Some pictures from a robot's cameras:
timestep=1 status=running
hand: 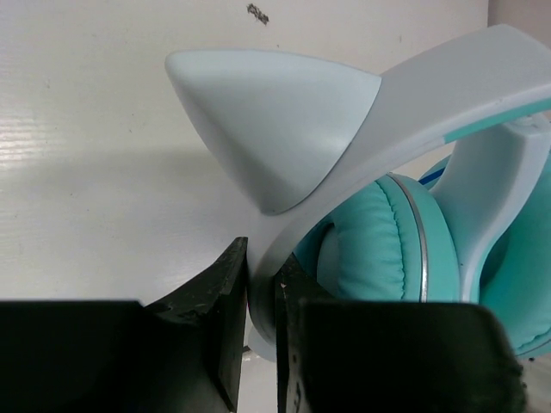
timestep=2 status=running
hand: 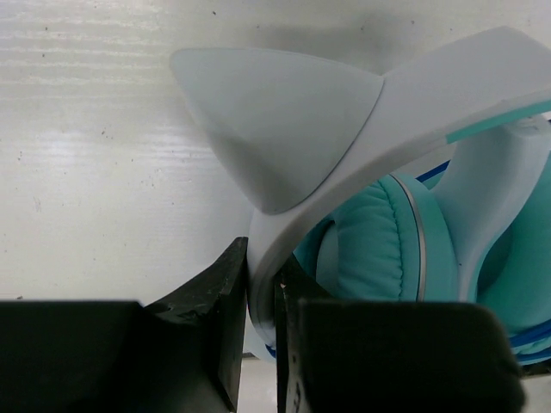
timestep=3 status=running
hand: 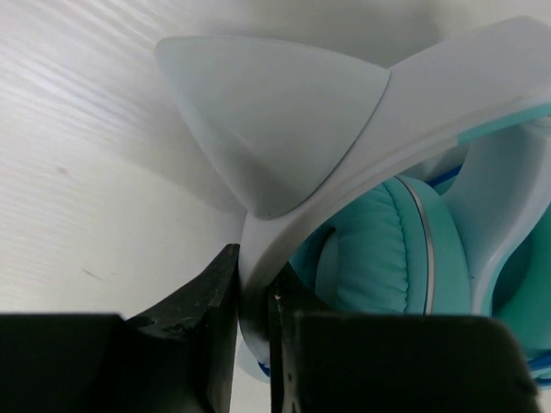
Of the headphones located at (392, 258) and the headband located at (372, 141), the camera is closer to the headband.
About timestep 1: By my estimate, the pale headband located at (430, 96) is 2.9 inches from the camera.
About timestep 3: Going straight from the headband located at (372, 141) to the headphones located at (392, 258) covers 1.4 inches.
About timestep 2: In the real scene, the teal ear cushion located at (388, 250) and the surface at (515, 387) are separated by 2.8 inches, point to point.
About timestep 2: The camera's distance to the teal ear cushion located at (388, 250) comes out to 3.9 inches.
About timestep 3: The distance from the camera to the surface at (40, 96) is 4.8 inches.
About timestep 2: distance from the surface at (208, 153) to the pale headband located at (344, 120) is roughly 4.5 inches
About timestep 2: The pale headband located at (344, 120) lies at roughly 3.2 inches from the camera.
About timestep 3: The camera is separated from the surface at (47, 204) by 5.9 inches.
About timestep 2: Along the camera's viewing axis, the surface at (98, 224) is 7.6 inches out.
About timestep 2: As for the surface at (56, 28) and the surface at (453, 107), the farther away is the surface at (56, 28).
